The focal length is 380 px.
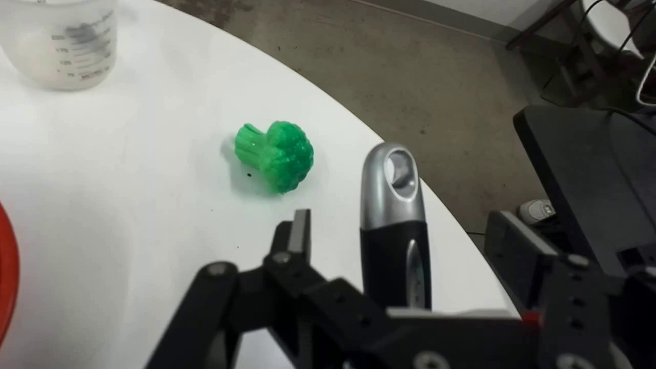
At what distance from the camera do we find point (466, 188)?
5.216 ft

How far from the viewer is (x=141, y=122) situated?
0.994 feet

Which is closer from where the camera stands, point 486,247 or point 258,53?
point 486,247

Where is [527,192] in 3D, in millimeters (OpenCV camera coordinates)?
(907, 35, 1707)

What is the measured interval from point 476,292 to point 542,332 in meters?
0.279

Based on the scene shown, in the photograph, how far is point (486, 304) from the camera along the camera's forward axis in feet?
1.112

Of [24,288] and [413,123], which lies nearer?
[24,288]

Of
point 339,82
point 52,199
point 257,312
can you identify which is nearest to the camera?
point 257,312

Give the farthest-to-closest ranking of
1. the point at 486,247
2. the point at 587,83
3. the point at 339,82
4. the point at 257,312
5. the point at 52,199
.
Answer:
the point at 587,83 > the point at 339,82 > the point at 52,199 > the point at 486,247 > the point at 257,312

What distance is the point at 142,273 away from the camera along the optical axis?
0.254 meters

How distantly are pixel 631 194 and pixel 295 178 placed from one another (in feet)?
1.160

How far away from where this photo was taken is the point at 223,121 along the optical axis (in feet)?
1.083

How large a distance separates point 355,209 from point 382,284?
0.194 metres

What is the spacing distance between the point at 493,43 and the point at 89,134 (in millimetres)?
2409

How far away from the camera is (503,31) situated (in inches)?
83.72

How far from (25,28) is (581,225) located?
0.447 meters

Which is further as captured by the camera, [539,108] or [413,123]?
[413,123]

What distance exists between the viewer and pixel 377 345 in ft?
0.257

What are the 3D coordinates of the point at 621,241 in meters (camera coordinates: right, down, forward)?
(0.273, 0.053, 0.349)

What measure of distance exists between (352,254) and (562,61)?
8.389 ft

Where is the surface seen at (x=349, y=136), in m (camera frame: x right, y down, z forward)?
(0.021, -0.048, 0.371)

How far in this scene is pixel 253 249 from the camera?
28.8 centimetres

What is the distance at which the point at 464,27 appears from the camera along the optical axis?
2.095 m
